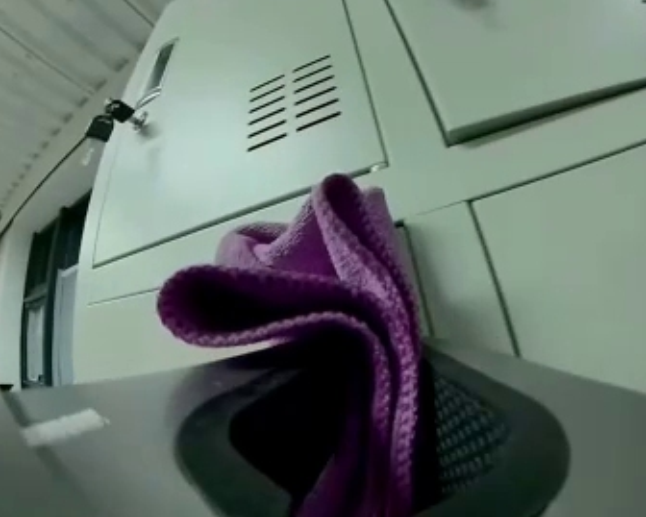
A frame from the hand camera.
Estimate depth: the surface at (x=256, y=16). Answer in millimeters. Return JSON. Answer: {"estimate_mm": 229}
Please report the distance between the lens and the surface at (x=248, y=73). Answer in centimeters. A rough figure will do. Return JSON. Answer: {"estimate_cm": 21}
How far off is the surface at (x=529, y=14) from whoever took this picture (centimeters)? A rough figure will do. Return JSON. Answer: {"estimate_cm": 11}
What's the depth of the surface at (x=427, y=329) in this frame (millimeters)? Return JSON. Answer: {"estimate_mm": 118}
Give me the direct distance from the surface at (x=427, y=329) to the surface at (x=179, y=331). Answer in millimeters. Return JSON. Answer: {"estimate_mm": 91}
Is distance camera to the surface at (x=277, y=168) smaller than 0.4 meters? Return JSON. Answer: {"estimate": true}
